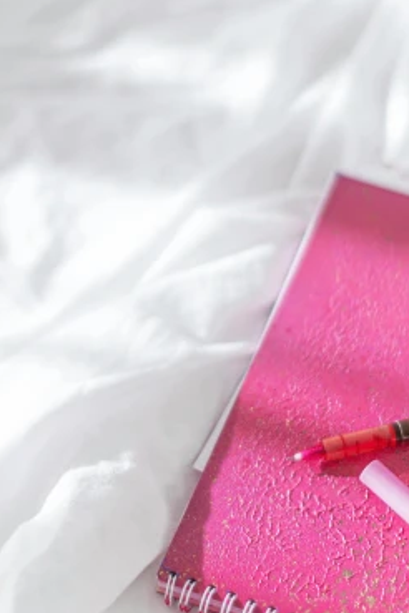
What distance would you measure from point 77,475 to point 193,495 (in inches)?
2.9

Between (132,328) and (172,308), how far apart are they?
31mm

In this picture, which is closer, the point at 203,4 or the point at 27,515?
the point at 27,515

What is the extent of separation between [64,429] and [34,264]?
14 cm

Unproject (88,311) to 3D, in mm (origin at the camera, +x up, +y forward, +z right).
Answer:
(-3, 861, -74)

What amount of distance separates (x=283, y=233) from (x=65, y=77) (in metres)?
0.21

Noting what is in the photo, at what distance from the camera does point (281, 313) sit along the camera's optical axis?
2.87ft

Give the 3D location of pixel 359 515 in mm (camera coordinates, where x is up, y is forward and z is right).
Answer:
(-122, 793, 90)

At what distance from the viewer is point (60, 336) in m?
0.85

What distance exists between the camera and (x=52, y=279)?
2.92ft

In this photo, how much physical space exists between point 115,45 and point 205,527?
39cm

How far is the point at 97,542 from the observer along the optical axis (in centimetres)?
76

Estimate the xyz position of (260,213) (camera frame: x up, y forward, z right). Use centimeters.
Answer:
(6, 91, 4)

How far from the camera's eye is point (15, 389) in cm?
81

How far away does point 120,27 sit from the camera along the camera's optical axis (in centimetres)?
101

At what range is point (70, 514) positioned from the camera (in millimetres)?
760

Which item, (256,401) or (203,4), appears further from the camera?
(203,4)

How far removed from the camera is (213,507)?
80 cm

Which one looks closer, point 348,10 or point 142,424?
point 142,424

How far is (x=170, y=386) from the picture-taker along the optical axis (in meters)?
0.83

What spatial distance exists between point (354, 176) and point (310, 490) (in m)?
0.24
